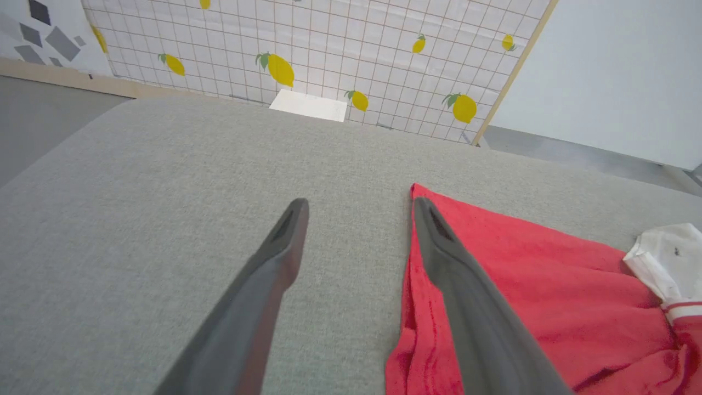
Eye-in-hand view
What's the depth of the lemon-patterned tiled wall at x=307, y=49 in this frame? Answer in m. Answer: The lemon-patterned tiled wall at x=307, y=49 sits about 0.762 metres away.
What's the z-distance of the spot at x=397, y=147 from the camera? Answer in m. Answer: The depth is 0.357 metres.
Can you tell if the spot at x=381, y=290 is more than 0.09 metres away from the camera? Answer: Yep.
